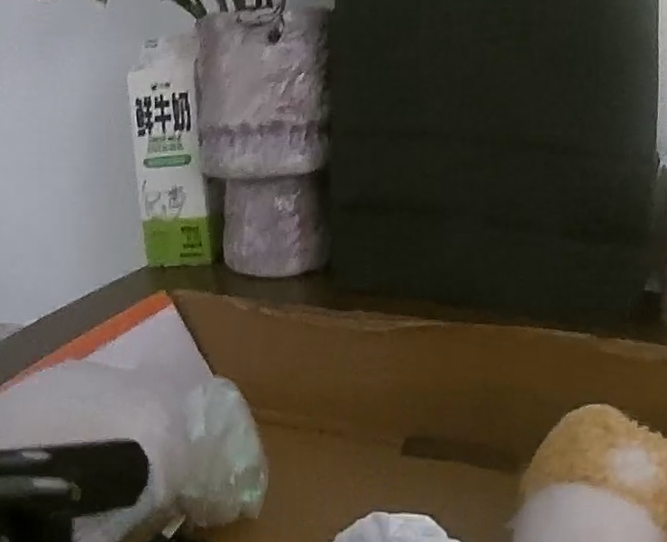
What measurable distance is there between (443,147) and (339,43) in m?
0.12

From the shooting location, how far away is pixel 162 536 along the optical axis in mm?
235

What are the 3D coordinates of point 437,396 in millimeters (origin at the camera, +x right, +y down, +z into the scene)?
(50, 60, 316)

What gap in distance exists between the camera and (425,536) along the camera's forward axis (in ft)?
0.42

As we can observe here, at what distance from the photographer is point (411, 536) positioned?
12.6 cm

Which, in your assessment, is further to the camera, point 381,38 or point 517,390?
point 381,38

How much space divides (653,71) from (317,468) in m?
0.34

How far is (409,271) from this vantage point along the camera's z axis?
546 mm

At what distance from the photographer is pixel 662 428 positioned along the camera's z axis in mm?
270

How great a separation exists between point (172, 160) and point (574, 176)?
37.9 cm

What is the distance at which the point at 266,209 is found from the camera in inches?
23.71

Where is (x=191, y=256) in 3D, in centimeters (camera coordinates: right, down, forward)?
(-14.3, -1.7, 67.1)

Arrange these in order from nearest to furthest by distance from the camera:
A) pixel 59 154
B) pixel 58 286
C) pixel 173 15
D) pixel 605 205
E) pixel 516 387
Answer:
pixel 516 387 → pixel 605 205 → pixel 173 15 → pixel 59 154 → pixel 58 286

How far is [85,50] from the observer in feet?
2.57

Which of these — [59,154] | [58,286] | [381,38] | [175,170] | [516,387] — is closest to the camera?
[516,387]

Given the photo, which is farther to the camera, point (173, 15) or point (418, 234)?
point (173, 15)

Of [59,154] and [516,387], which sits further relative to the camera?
[59,154]

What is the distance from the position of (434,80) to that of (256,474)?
1.130 feet

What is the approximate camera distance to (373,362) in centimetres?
32.5

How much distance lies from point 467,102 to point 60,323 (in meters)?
0.38

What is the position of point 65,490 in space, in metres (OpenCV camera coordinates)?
(-0.053, 0.040, 0.119)

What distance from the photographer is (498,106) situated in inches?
18.85

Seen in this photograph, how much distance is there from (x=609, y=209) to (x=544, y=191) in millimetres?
50
